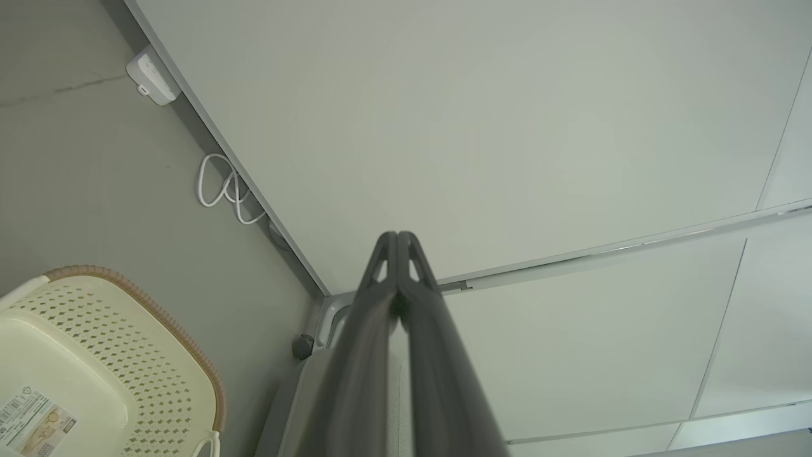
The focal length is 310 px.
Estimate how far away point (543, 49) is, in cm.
56.2
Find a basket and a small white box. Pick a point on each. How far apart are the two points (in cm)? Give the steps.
Basket: pixel (111, 386), depth ≈ 40.3 cm
Small white box: pixel (148, 72), depth ≈ 59.1 cm
Offset in the image plane ≈ 53.7 cm
Depth offset = 59.1 − 40.3 = 18.8 cm
Distance = √(offset in the image plane² + depth offset²) = √(53.7² + 18.8²) = 56.9 cm
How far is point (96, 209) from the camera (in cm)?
46.7
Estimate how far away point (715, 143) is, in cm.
65.3
